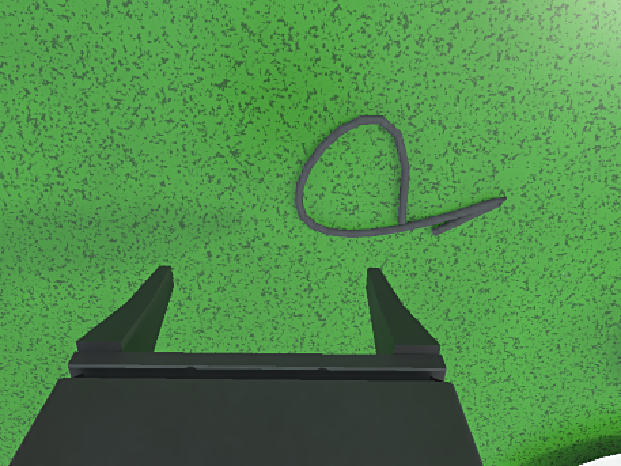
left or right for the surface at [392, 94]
Right
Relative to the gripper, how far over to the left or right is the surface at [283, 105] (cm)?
0.4 cm right
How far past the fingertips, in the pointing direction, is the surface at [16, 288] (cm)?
Roughly 7.8 cm
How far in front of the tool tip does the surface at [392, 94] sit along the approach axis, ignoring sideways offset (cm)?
Roughly 7.7 cm
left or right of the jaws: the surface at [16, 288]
Left
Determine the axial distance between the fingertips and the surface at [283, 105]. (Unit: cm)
Roughly 7.7 cm
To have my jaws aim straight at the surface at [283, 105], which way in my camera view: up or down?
Up
